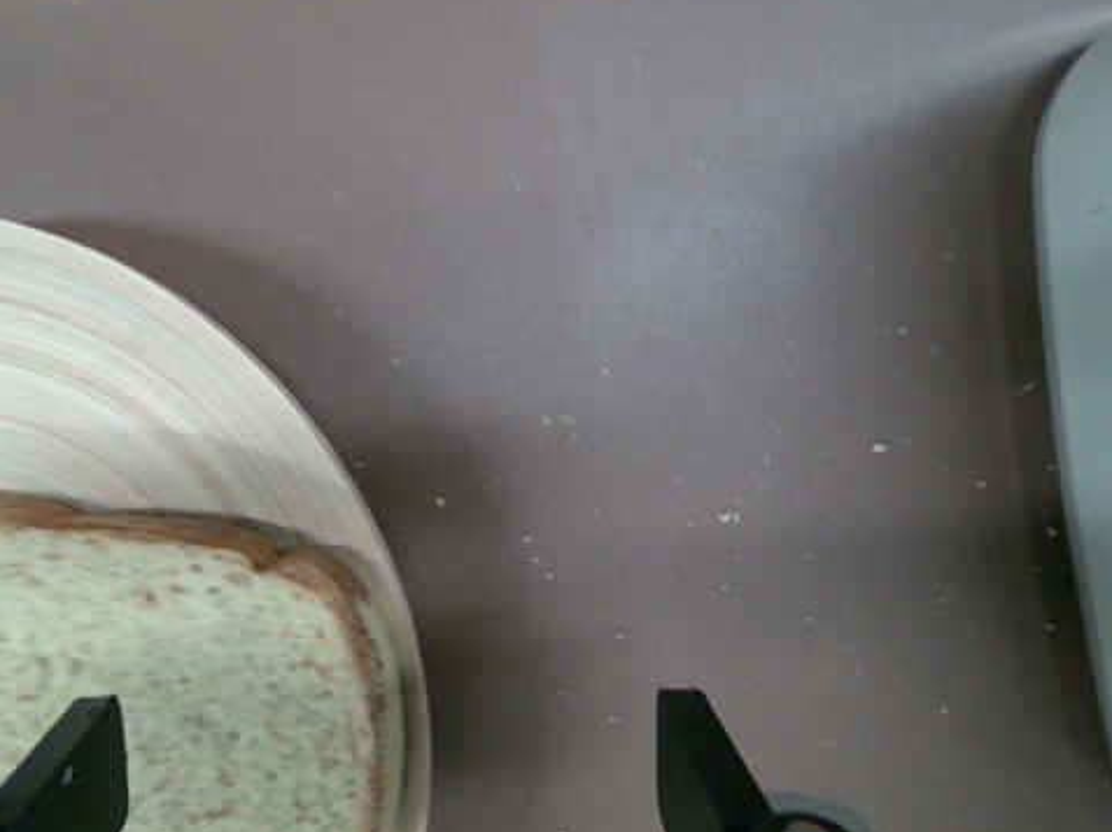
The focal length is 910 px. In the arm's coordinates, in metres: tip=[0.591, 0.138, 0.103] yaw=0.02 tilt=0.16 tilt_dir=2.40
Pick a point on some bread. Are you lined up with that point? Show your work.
Bread: at (155, 693)
Where the gripper would land: (454, 575)
Gap right in the image ≈ -0.077 m
Gap up in the image ≈ -0.023 m
Image right, in the arm's axes = (cos(yaw), sin(yaw)) = (cos(0.02), sin(0.02)) = (1.000, 0.020)
Image up, in the arm's axes = (-sin(yaw), cos(yaw)) = (-0.020, 1.000)
Move = gap right × image right + gap up × image up = -0.077 × (1.000, 0.020) + (-0.023) × (-0.020, 1.000) = (-0.077, -0.025) m
Goal = tip + move = (0.591, 0.138) + (-0.077, -0.025) = (0.514, 0.113) m
Distance to move = √((-0.077)² + (-0.025)²) = 0.081 m
Lined up (within 0.02 m)? 0.081 ≥ 0.02, so no
